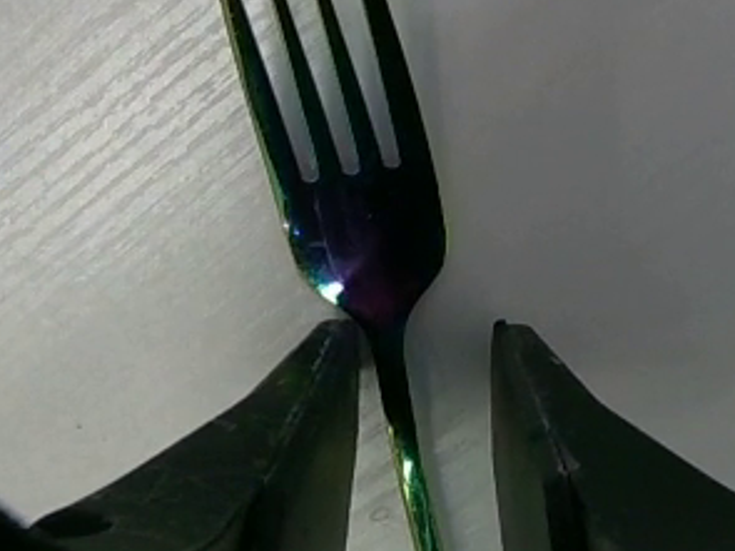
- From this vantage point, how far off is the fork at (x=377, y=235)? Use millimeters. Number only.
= 139
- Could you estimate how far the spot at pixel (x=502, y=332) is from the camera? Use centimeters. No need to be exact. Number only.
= 14
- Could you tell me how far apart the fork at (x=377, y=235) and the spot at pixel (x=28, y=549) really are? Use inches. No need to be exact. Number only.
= 4
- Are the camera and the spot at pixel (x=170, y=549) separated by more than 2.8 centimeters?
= Yes.
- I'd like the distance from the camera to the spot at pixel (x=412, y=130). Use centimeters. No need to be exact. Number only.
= 14
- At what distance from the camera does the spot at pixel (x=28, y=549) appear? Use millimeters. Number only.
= 42
